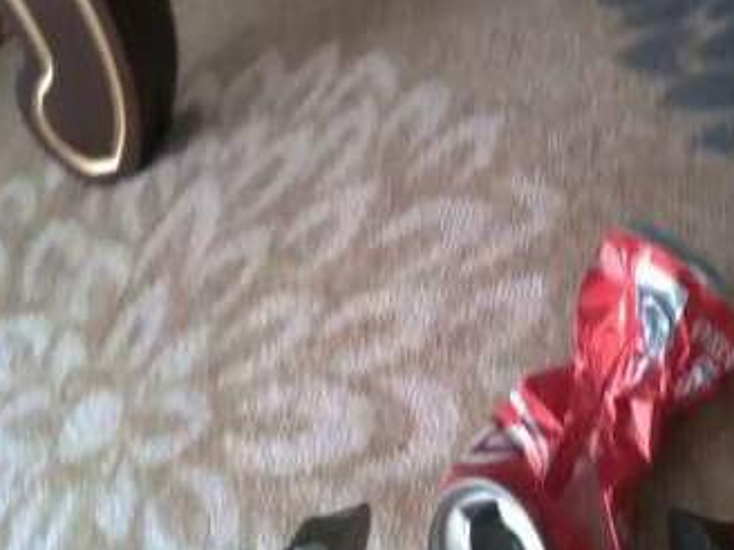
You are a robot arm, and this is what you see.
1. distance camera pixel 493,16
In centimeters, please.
42.3 centimeters.
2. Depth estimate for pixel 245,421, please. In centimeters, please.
31.5 centimeters.
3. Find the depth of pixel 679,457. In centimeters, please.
23.3 centimeters.
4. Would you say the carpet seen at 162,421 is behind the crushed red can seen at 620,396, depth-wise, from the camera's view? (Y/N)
Y.
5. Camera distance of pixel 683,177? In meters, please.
0.301 meters.
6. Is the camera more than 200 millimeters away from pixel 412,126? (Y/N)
Y.
